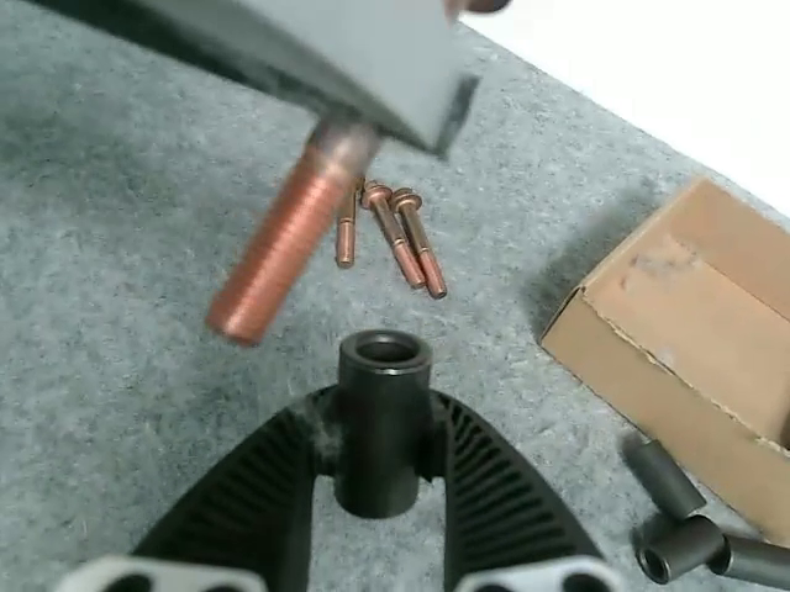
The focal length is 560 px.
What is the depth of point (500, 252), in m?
0.34
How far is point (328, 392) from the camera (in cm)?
11.5
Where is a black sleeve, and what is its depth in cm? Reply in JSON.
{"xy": [385, 413], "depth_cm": 10.5}
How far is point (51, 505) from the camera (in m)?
0.21
